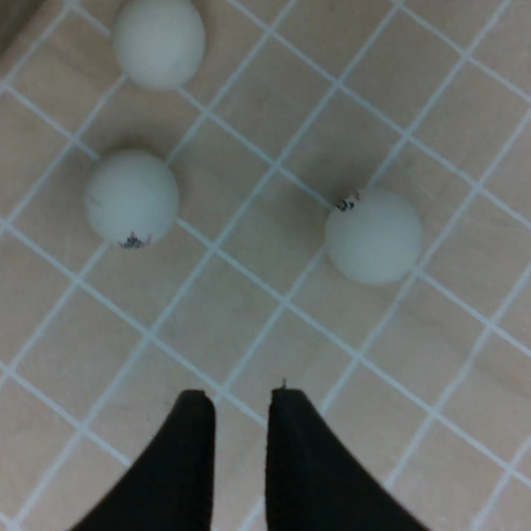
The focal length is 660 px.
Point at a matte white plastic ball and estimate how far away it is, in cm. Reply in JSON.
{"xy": [158, 34], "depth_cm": 27.0}
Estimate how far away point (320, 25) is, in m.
0.312
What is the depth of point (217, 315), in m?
0.293
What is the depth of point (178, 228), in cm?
29.7
